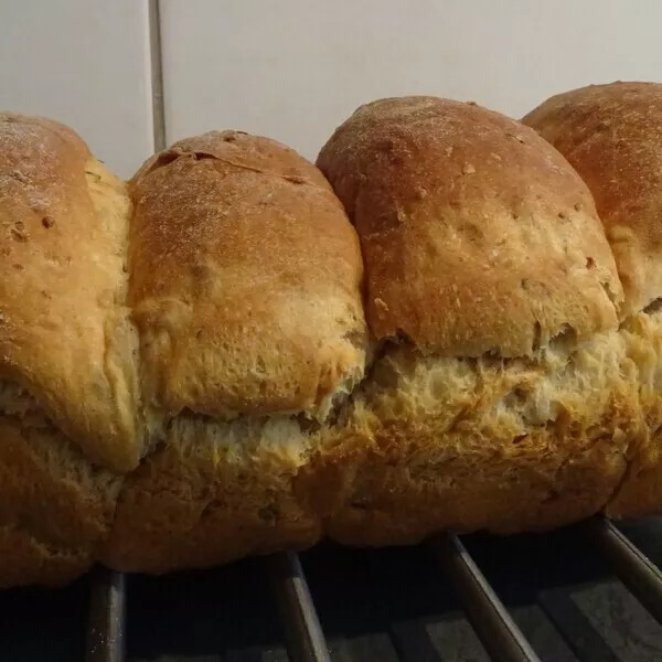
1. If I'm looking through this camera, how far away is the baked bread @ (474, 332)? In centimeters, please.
38.5
